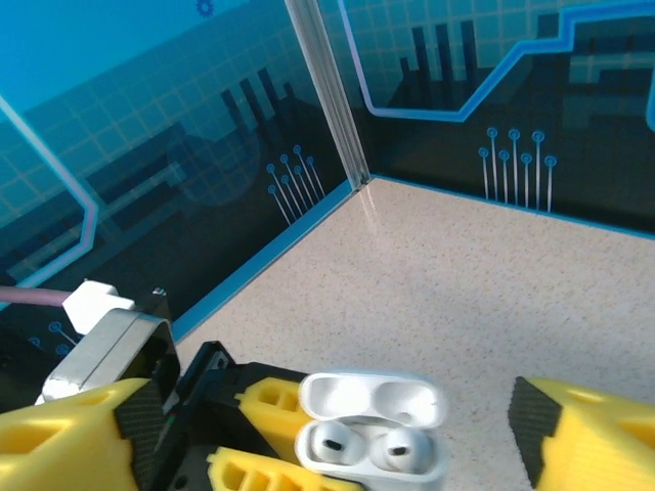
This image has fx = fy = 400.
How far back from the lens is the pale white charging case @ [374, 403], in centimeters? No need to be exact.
around 16 cm
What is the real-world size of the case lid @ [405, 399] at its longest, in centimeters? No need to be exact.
around 6 cm
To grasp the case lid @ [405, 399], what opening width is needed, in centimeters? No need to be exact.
around 2 cm
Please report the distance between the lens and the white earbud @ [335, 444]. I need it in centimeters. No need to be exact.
around 16 cm
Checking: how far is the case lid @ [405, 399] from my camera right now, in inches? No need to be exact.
around 6 in
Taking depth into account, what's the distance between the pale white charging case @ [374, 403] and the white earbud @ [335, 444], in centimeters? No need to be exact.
around 2 cm
